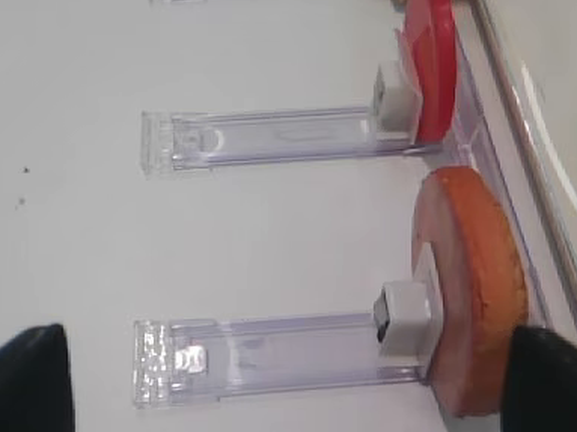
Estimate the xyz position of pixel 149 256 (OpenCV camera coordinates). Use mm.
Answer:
(-68, 20, 361)

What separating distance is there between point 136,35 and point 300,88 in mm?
109

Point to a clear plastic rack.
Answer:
[265,354]

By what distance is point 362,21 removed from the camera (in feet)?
1.486

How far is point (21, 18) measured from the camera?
453 millimetres

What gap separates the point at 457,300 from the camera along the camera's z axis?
0.267 m

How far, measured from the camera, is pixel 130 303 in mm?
348

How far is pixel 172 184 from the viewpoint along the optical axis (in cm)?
38.5

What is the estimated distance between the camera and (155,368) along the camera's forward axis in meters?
0.331

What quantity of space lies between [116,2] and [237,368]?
0.257m

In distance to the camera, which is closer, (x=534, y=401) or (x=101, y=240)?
(x=534, y=401)

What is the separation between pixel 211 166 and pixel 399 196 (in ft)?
0.329

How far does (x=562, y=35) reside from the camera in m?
0.444

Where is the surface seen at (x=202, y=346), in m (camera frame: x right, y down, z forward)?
(-0.039, 0.059, 0.336)

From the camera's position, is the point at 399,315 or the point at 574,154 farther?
the point at 574,154

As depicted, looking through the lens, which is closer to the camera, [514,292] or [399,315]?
[514,292]

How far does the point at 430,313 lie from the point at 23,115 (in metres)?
0.253

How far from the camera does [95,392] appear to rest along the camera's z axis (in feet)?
1.067
